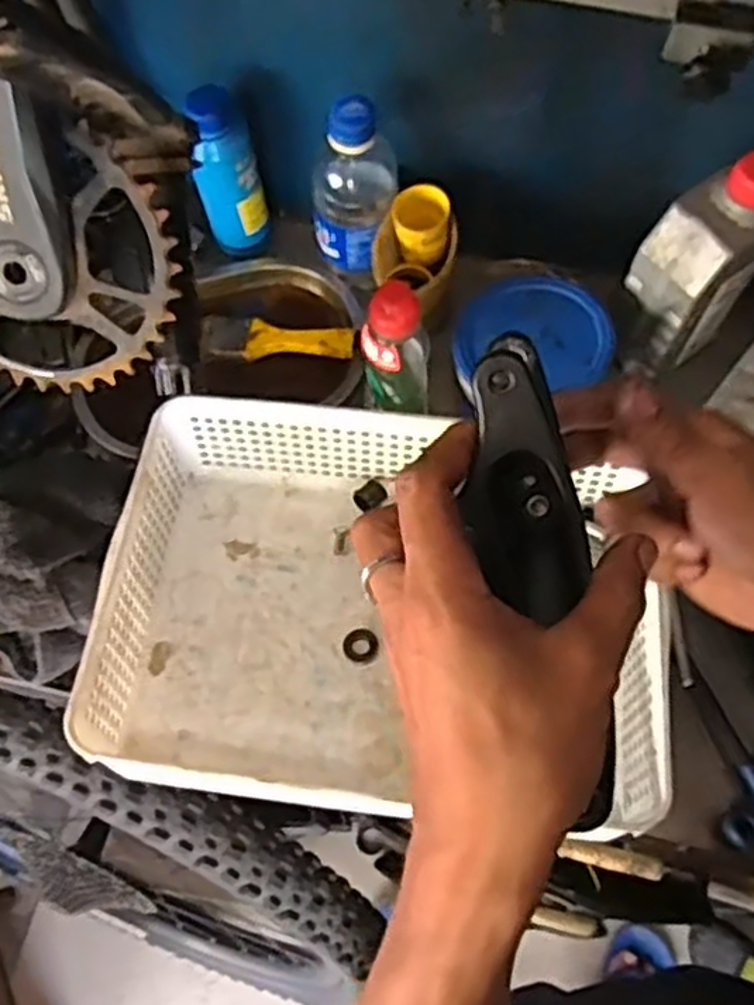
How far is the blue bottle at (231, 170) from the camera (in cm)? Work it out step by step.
Opposite edges: (203, 85), (247, 257)
True size ≈ 13.4 cm
Apparent size = √((247 − 203)² + (257 − 85)²) = 178 px
Focal length ≈ 900 px
Distance = focal length × true size / apparent size = 900 × 13.4 / 178 = 67.8 cm
